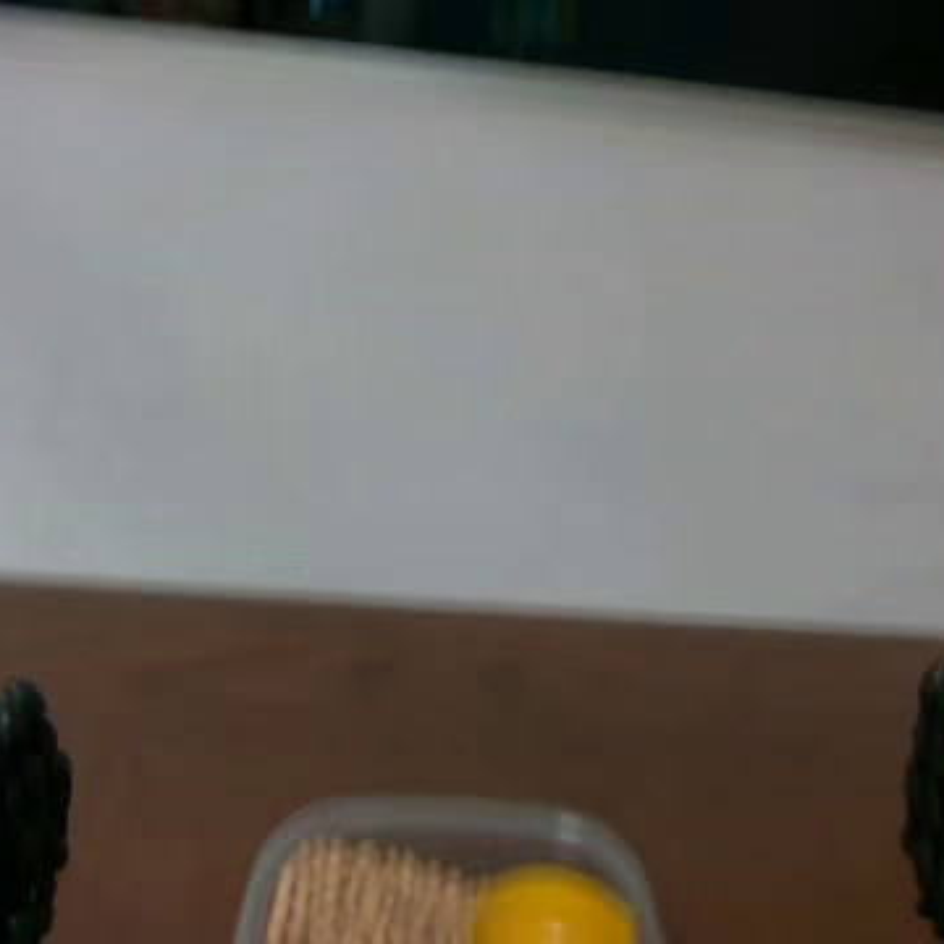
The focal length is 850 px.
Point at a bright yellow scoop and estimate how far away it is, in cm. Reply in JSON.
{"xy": [549, 905], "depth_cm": 34.5}
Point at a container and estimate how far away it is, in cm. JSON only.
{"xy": [473, 835], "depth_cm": 37.2}
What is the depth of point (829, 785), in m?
0.53
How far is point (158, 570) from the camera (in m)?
0.63
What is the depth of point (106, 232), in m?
0.54
